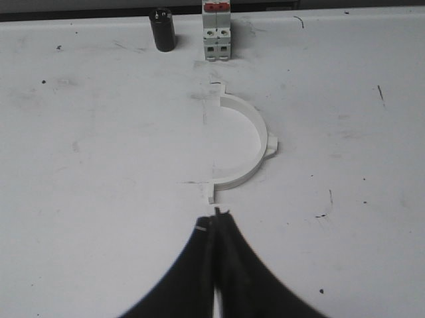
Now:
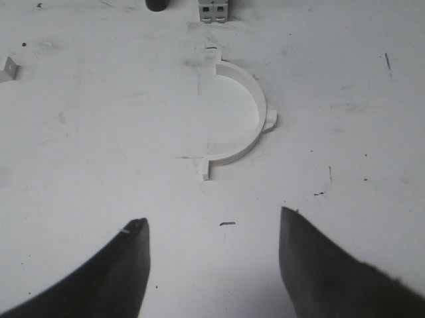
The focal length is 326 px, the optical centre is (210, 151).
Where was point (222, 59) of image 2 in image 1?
[225, 92]
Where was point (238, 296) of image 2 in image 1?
out of view
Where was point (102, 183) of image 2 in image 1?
[112, 207]
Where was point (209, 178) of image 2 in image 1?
[214, 201]
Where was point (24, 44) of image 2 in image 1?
[43, 82]
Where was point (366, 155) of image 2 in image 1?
[364, 179]
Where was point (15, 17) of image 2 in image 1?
[36, 58]
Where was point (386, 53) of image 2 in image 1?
[378, 85]
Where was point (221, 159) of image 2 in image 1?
[226, 183]
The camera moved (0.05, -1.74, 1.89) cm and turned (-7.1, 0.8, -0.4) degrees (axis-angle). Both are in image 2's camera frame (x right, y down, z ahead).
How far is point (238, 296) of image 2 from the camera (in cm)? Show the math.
In image 1: out of view, so can't triangulate
Depth ≈ 30.1 cm
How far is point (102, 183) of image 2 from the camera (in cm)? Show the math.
In image 1: (112, 207)
Lens distortion: small
Without the rotation = (112, 207) rotated by (7.1, -0.8, 0.4) degrees = (108, 166)
Shift in y = 166 − 183 = -17 px
Pixels from centre = 166 − 151 = 15 px
Depth = (focal length × move down − pixels from centre × move ahead) / shift = (326 × (-1.74) − 15 × 1.89) / (-17) = (-567.24 − 28.35) / (-17) = -595.59 / (-17) = 35.0 cm
